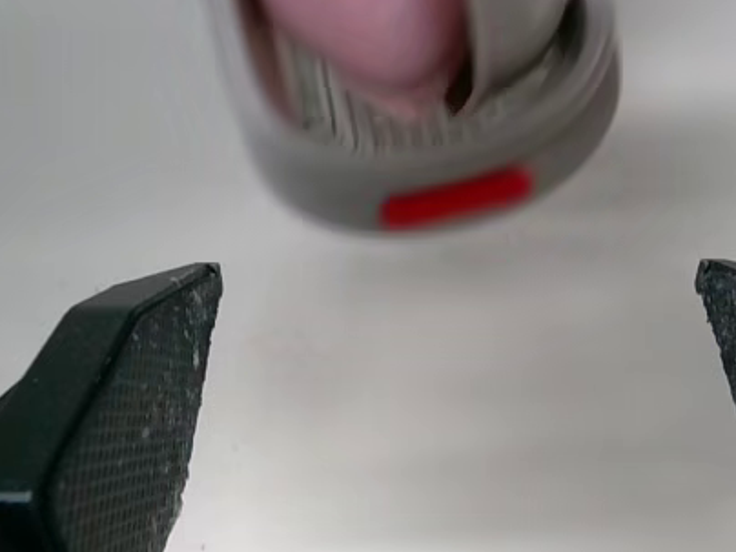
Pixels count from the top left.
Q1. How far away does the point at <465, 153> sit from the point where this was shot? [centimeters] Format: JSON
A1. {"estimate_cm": 9.6}

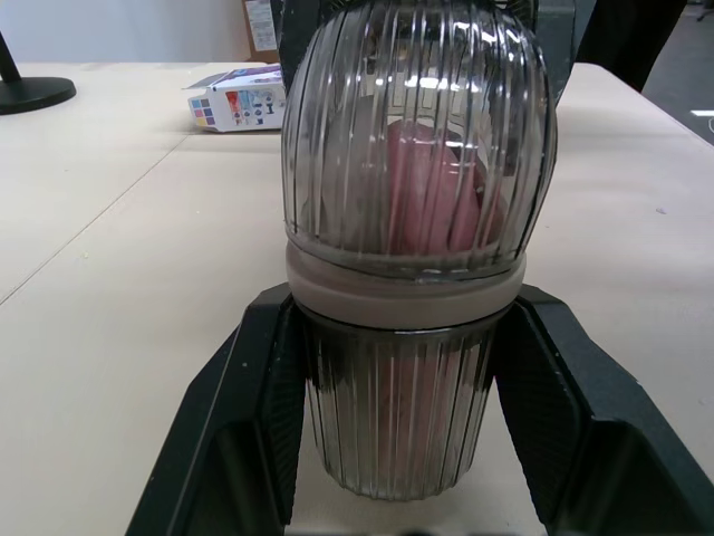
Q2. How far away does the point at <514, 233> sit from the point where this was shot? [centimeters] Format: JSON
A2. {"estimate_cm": 6.8}

